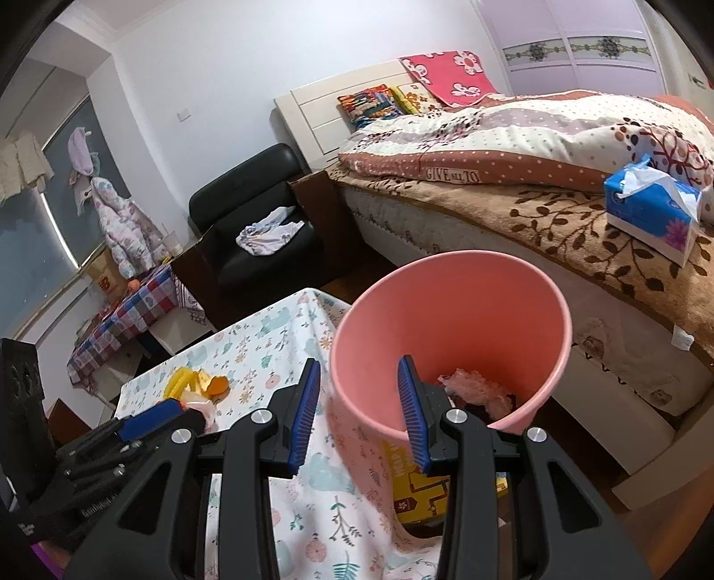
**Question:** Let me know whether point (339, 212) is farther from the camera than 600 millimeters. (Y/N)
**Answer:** Y

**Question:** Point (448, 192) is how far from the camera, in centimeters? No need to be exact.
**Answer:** The camera is 54 centimeters from point (448, 192).

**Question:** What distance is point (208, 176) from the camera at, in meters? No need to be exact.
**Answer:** 1.59 meters or so.

